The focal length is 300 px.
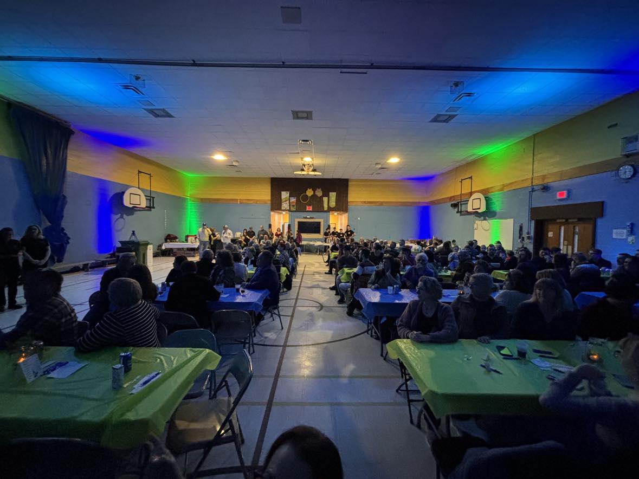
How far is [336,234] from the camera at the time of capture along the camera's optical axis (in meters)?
16.9

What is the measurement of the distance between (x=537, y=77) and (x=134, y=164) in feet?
45.8

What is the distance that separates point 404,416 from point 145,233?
13982 mm

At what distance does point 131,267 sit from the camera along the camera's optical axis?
3.40 m

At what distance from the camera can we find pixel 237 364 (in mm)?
2043

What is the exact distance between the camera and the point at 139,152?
488 inches

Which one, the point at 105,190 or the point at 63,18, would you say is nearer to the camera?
the point at 63,18

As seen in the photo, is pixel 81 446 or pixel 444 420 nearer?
pixel 81 446

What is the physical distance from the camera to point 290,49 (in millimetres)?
5000

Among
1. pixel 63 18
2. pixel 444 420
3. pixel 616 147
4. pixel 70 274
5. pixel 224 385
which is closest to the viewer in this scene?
pixel 444 420

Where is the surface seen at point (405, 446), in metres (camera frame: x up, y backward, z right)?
(-1.58, -2.28, 0.66)

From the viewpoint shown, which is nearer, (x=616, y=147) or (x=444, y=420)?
(x=444, y=420)

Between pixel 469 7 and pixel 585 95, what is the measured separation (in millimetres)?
4670

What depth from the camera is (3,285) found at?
5320 millimetres

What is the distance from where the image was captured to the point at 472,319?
9.04 feet

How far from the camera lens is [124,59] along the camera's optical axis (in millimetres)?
5387

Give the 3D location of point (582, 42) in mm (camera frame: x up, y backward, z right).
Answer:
(3059, -4617, 4090)

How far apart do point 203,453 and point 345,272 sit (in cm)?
484

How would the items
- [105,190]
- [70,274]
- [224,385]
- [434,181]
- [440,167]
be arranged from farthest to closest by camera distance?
[434,181] → [440,167] → [105,190] → [70,274] → [224,385]

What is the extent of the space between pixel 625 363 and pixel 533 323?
1298 millimetres

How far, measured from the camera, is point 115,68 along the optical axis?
568 cm

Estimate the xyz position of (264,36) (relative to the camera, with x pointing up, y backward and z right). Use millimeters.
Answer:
(3168, -4629, -861)

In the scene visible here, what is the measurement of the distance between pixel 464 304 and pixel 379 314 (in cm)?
124
